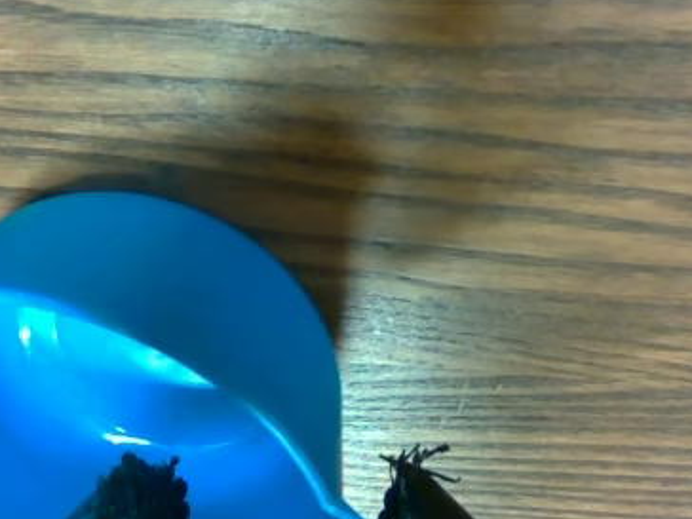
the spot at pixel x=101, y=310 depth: 75 millimeters
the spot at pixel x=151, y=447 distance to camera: 137 millimeters
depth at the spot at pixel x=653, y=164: 108 millimeters
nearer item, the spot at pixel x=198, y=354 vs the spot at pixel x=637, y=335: The spot at pixel x=198, y=354
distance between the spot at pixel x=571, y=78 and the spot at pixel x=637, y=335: 53 millimeters
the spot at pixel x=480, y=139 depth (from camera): 107 millimeters
